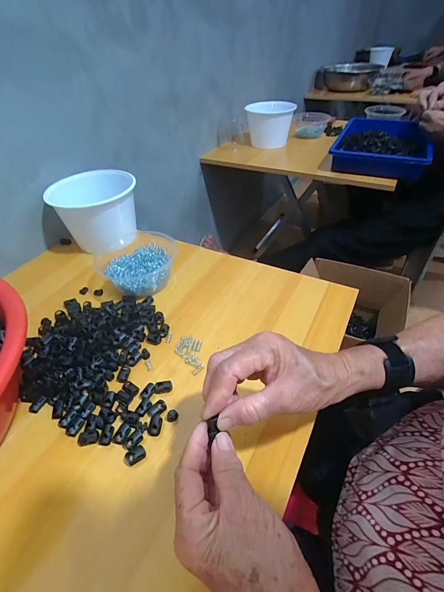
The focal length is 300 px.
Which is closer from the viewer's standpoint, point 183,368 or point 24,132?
point 183,368

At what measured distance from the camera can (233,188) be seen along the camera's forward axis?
4.892 feet

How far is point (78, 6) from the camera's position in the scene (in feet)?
1.747

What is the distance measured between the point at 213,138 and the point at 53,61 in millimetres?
577

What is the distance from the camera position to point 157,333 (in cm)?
44.1

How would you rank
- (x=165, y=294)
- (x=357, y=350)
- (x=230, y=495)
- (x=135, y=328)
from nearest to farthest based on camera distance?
(x=230, y=495)
(x=357, y=350)
(x=135, y=328)
(x=165, y=294)

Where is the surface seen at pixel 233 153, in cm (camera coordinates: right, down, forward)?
(3.9, -48.3, 103.3)

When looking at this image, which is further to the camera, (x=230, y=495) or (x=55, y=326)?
(x=55, y=326)

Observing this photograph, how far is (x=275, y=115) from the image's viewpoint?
0.965m

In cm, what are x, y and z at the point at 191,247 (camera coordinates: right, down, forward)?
(-6.1, -9.8, 61.1)

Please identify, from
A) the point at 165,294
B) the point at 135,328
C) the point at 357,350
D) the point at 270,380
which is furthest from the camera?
the point at 165,294

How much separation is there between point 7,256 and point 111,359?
0.335 metres

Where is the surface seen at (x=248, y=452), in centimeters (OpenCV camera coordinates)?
(2.8, 16.6, 32.2)

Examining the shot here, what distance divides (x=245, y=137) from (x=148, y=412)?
1.065 metres

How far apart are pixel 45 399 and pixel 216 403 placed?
249mm

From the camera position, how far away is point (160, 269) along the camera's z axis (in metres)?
0.508

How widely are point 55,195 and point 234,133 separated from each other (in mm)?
754

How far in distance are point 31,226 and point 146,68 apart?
47.4 centimetres

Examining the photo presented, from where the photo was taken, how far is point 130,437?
0.335 m

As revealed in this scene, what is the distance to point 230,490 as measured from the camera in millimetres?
219

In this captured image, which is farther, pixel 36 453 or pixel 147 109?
pixel 147 109

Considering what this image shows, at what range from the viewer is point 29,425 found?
0.357 meters

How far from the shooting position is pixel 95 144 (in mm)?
639
